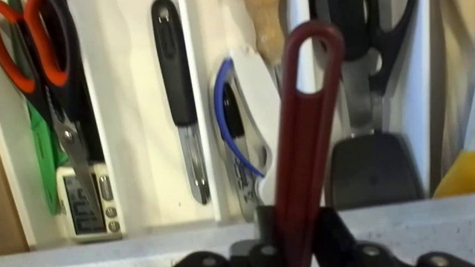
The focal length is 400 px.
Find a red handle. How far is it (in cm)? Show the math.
Pixel: (306, 108)
Edges: (278, 146), (327, 154)
Span in the image = sqrt((327 - 278)**2 + (154 - 146)**2) = 50 px
True span ~ 1.8 cm
Distance from the camera = focal length * true span / span in the image = 400 * 1.8 / 50 = 14.4 cm
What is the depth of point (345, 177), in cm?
37.6
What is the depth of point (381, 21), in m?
0.339
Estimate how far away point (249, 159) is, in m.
0.395
